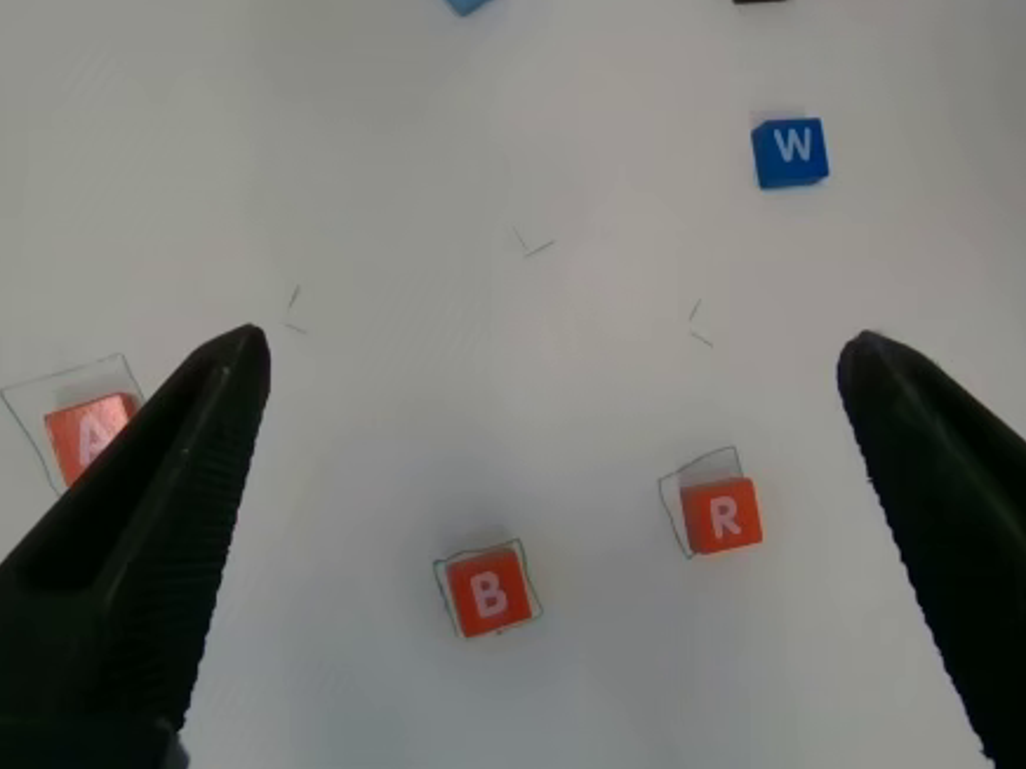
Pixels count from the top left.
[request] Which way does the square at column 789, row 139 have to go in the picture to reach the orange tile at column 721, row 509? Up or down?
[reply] down
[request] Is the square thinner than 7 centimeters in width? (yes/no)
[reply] yes
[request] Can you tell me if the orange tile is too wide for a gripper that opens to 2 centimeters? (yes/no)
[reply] yes
